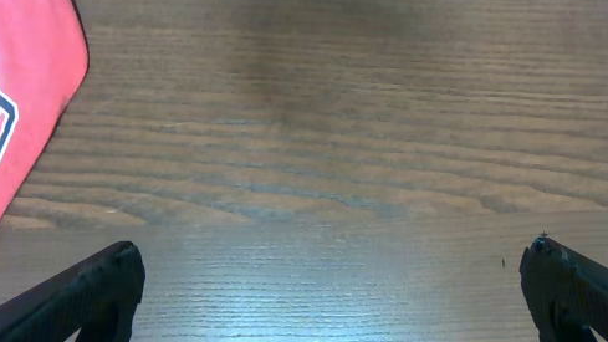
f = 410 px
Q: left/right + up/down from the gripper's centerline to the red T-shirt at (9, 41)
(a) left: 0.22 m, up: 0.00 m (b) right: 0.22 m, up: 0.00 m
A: a
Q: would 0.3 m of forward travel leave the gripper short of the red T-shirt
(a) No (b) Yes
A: a
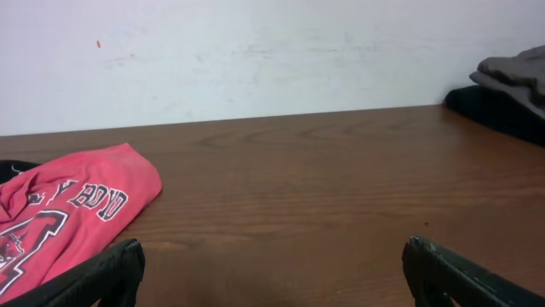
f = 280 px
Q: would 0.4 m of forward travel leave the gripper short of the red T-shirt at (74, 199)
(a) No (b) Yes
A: a
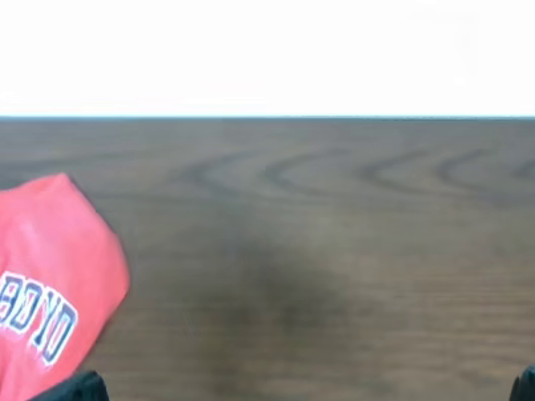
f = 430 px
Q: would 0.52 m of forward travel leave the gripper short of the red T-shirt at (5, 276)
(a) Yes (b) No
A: b
